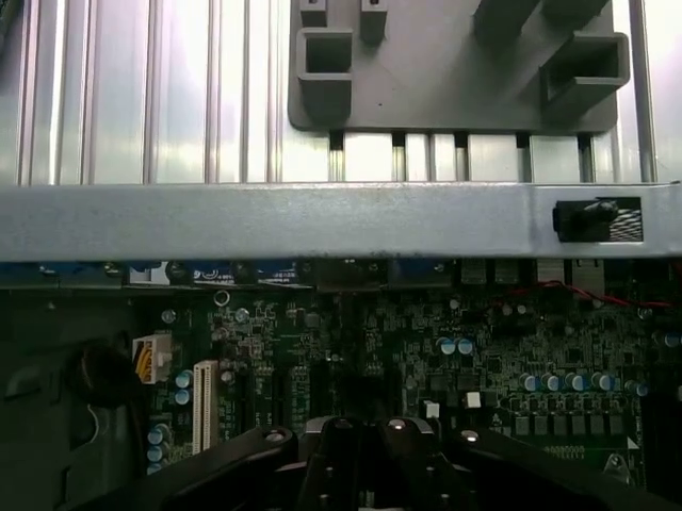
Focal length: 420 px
Input: i need the depth for the point at [315, 129]
Give it in centimetres. Round it. Answer in a sentence.
Output: The point at [315, 129] sits about 26 centimeters away.
Input: Is the point at [467, 285] further away from the camera than the point at [323, 219]?
Output: Yes.
Input: i need the depth for the point at [668, 307]
Give it in centimetres. Round it. Tell me briefly.
Output: Somewhere near 24 centimeters.
Input: What depth does the camera see the point at [503, 154] at? Give it in centimetres. Round it. Tell me briefly.
Output: About 27 centimeters.
Input: Estimate the camera's range to the point at [258, 331]. Give it in centimetres. Round it. Tell me briefly.
Output: Approximately 24 centimeters.
